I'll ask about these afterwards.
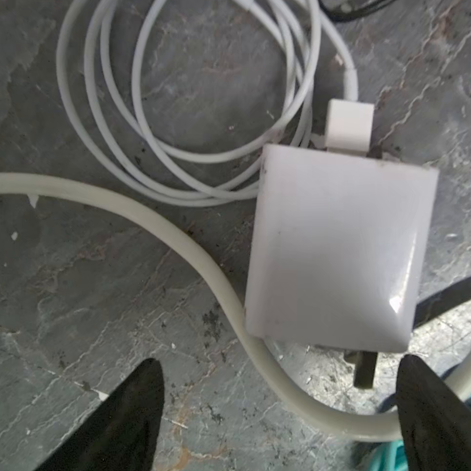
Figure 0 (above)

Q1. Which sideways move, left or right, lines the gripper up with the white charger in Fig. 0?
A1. Right.

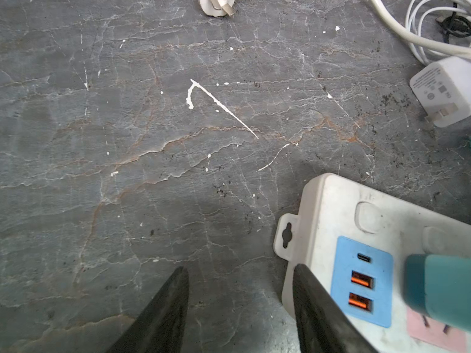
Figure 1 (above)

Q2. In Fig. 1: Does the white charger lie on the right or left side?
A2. Right.

